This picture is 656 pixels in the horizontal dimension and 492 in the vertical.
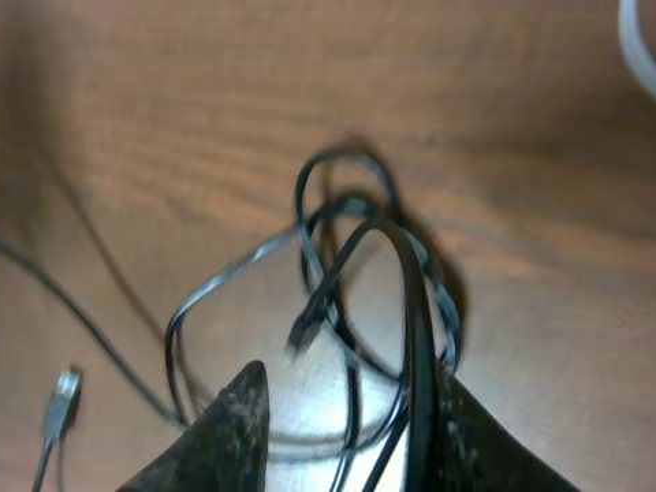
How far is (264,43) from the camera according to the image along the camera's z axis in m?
0.231

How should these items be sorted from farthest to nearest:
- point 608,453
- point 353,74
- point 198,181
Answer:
point 198,181
point 353,74
point 608,453

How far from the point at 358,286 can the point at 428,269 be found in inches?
1.33

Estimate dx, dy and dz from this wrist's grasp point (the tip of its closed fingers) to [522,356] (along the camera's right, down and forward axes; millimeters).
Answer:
(81, 12, 90)

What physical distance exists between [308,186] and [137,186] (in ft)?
0.359

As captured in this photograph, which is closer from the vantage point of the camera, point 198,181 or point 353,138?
point 353,138

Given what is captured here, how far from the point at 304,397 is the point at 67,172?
20.5 cm

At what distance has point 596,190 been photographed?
0.176 m

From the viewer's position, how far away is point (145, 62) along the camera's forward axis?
0.852ft

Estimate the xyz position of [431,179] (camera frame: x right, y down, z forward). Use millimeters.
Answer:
(46, -30, 199)

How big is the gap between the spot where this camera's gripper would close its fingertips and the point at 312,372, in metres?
0.126

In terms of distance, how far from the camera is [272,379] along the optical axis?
22.6 centimetres

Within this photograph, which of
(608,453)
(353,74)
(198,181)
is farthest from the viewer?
(198,181)

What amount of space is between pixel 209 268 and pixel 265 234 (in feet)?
0.127

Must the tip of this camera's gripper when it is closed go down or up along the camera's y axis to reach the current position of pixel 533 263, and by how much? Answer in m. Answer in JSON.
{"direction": "up", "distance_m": 0.027}

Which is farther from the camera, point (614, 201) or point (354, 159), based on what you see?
point (354, 159)

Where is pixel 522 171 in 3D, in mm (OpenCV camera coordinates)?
(82, -31, 186)

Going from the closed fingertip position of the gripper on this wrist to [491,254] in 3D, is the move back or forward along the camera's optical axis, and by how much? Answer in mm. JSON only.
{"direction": "forward", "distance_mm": 95}

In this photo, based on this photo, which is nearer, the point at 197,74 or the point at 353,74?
the point at 353,74

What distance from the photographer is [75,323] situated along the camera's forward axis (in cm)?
27.5

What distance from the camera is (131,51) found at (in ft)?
0.866

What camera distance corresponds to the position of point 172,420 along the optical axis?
247 millimetres

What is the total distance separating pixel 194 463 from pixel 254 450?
30mm

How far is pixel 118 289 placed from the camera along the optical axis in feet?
0.865

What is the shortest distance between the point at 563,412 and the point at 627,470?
30mm

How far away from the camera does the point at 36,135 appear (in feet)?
0.958

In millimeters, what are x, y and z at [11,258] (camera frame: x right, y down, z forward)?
(-214, 9, 298)
